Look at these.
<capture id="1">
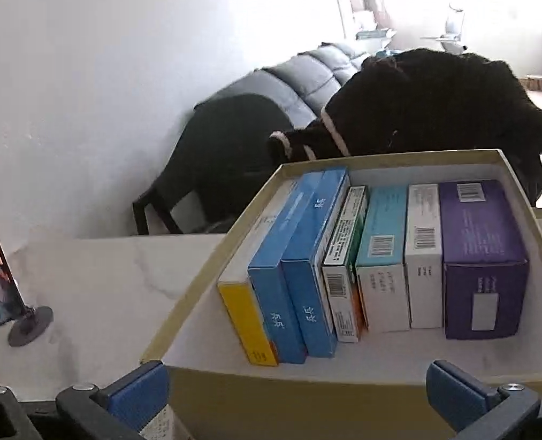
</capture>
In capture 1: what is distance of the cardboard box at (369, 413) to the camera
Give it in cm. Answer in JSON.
{"value_cm": 17.3}
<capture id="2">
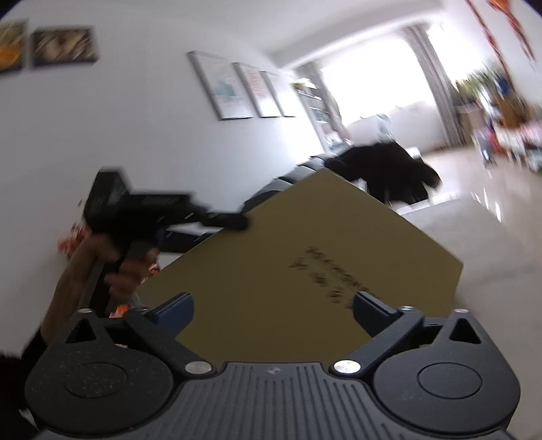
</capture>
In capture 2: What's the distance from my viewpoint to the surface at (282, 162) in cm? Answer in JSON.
{"value_cm": 250.6}
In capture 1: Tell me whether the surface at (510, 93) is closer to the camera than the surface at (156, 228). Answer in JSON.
{"value": true}
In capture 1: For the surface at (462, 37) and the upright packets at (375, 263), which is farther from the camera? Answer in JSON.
{"value": "surface at (462, 37)"}
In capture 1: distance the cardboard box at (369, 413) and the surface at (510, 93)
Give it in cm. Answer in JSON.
{"value_cm": 90.1}
